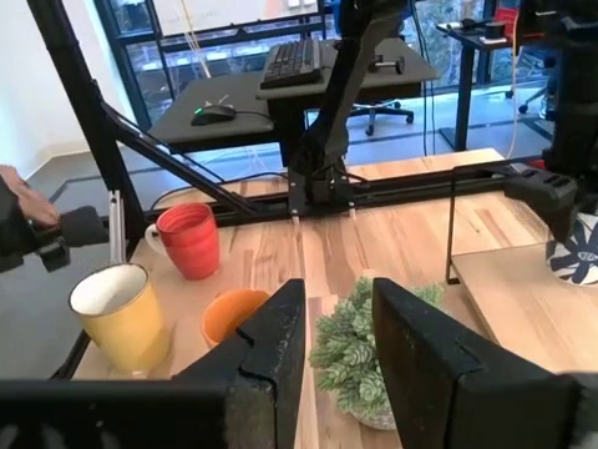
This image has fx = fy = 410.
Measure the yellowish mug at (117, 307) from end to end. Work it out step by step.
True size ≈ 14.1 cm
Opposite edges: (99, 271), (149, 370)
Size in pixels = √((149 - 99)² + (370 - 271)²) = 111 px
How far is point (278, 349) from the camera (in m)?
0.066
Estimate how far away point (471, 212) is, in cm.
71.6
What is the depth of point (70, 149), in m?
3.364
